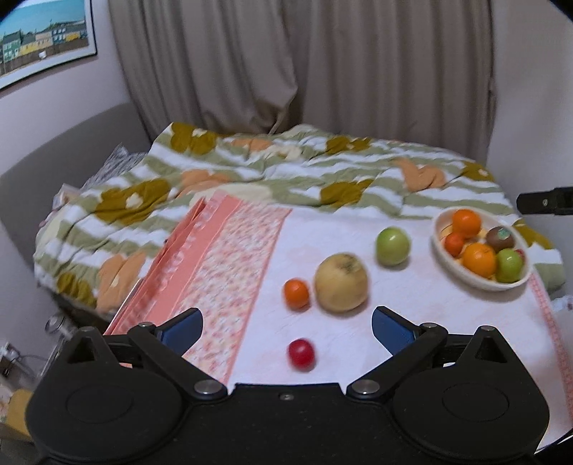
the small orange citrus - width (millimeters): 33
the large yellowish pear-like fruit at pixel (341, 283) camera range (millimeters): 302
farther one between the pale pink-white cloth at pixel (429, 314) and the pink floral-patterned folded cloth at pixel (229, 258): pink floral-patterned folded cloth
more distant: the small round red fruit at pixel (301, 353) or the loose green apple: loose green apple
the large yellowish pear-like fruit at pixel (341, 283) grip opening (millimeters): 66
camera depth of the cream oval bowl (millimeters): 304
